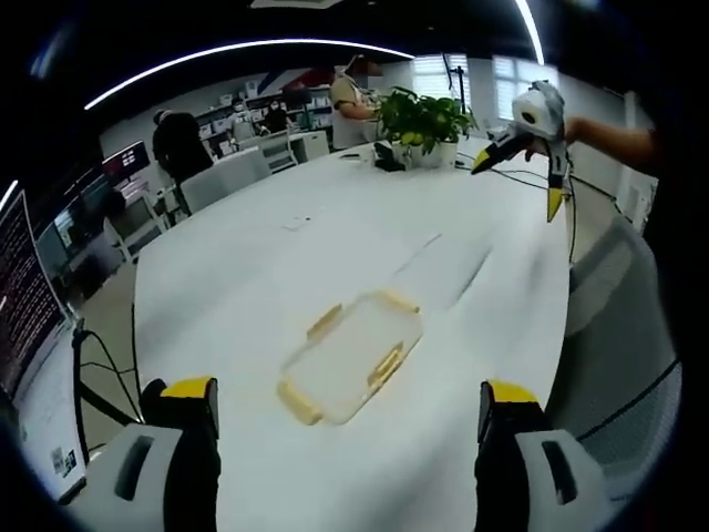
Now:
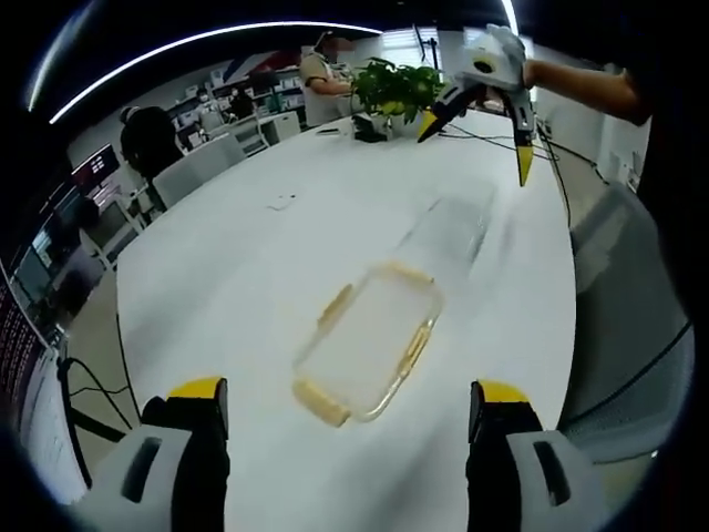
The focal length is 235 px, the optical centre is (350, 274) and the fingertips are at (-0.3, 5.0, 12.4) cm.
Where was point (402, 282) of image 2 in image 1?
[390, 308]
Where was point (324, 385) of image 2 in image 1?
[302, 388]
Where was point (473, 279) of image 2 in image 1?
[458, 312]
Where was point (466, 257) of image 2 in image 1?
[455, 291]
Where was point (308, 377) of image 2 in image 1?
[290, 379]
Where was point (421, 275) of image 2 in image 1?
[408, 304]
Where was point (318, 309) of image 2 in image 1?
[311, 323]
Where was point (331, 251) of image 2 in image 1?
[333, 273]
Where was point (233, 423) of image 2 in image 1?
[223, 422]
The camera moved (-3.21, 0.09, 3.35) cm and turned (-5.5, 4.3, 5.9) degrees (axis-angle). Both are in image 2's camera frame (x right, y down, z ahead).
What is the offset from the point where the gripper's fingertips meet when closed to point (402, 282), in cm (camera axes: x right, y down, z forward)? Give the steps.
Match in image 1: (390, 308)
Lens distortion: small
Without the rotation = (390, 308) rotated by (5.5, -4.3, -5.9) degrees = (374, 282)
Parallax in x = 374 − 402 = -28 px
Pixels from centre = 374 − 350 = 24 px
Depth = (focal length × move right − pixels from centre × move ahead) / parallax = (235 × (-3.21) − 24 × 3.35) / (-28) = (-754.35 − 80.4) / (-28) = -834.75 / (-28) = 29.8 cm
Right of the camera = (x − centre x) × depth / focal length = (402 − 350) × 29.8 / 235 = 6.6 cm
Down from the camera = (y − centre y) × depth / focal length = (282 − 274) × 29.8 / 235 = 1.0 cm
Offset = (right, down, depth) − fingertips = (6.6, 1.0, 29.8) − (-0.3, 5.0, 12.4) = (6.9, -4.0, 17.4) cm
If I closed now, would that point be between the fingertips? no
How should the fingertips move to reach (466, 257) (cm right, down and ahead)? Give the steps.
Match in image 1: (455, 291)
Lens distortion: too large to triangulate
Depth ≈ 30.7 cm
Right of the camera ≈ 16.6 cm
Down from the camera ≈ -2.4 cm
Offset = (right, down, depth) − fingertips = (16.6, -2.4, 30.7) − (-0.3, 5.0, 12.4) = (16.9, -7.4, 18.3) cm
If I closed now, would that point be between the fingertips? no
